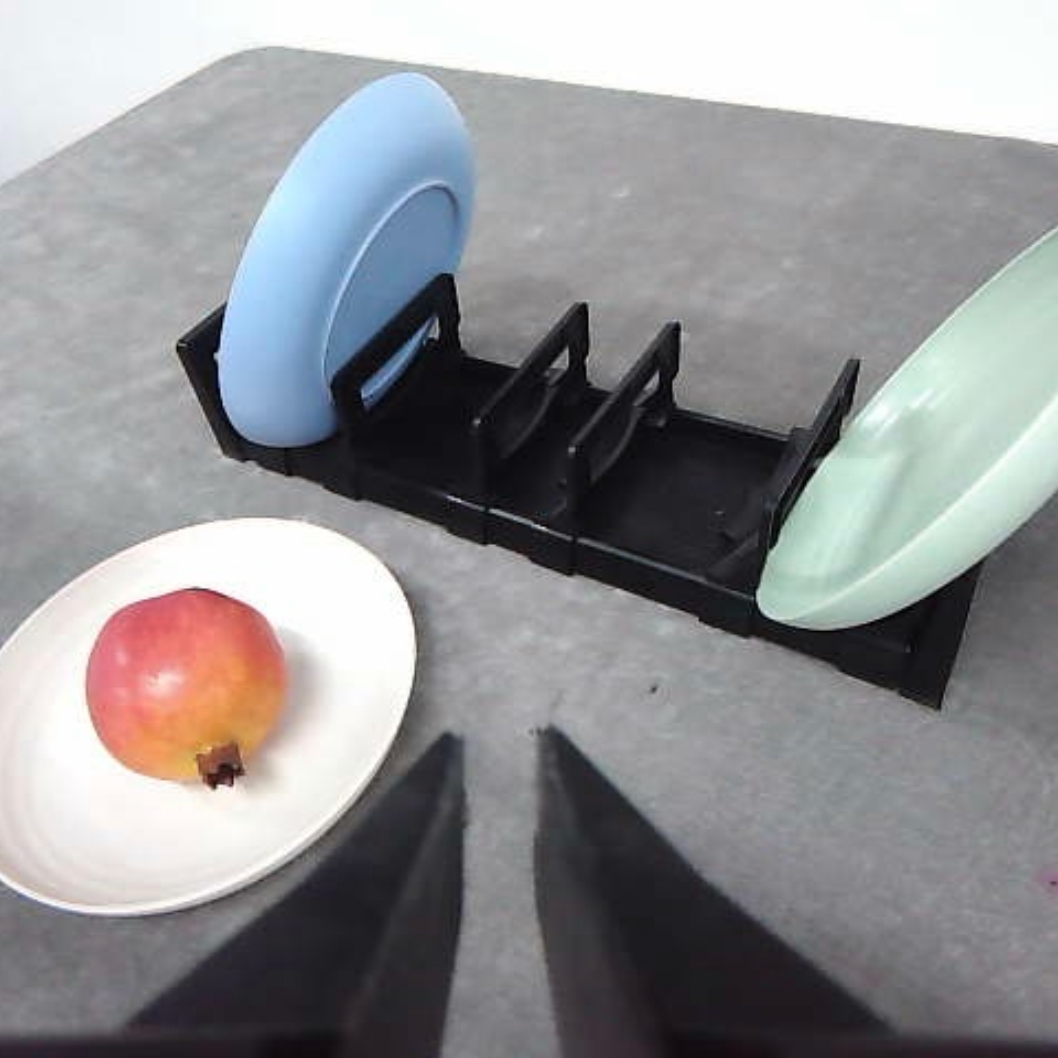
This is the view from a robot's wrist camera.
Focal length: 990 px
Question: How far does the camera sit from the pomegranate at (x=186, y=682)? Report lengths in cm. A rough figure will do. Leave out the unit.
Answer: 38

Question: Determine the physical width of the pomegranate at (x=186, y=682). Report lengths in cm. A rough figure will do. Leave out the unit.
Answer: 8

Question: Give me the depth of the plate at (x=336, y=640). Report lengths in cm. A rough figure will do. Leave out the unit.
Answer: 47

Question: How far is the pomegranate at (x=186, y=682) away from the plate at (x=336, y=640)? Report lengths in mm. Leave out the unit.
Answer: 94

